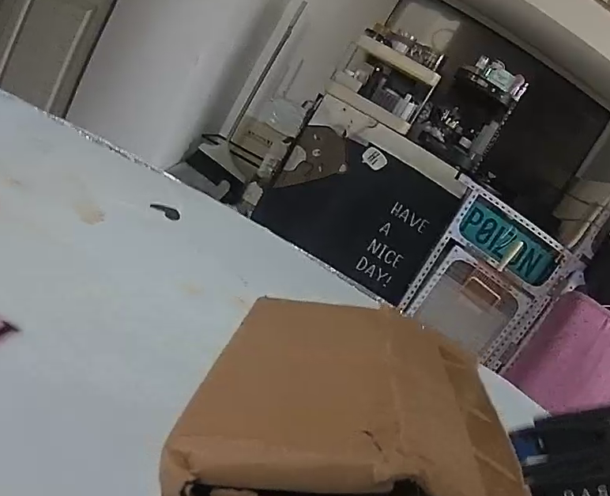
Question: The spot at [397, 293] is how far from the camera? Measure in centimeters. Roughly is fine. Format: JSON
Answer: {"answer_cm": 209}

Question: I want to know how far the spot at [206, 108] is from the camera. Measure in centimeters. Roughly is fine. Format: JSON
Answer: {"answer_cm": 227}

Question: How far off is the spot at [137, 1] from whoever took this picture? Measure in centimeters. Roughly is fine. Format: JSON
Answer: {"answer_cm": 201}

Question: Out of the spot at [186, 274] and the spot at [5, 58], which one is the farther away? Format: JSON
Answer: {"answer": "spot at [5, 58]"}

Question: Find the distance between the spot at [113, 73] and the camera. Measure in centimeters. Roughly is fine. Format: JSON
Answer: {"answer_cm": 208}

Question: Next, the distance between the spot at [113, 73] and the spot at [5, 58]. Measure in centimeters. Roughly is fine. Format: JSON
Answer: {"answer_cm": 55}

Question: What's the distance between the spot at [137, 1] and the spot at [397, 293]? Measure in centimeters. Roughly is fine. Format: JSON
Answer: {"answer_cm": 143}

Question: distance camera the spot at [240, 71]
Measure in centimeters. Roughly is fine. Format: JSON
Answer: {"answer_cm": 233}

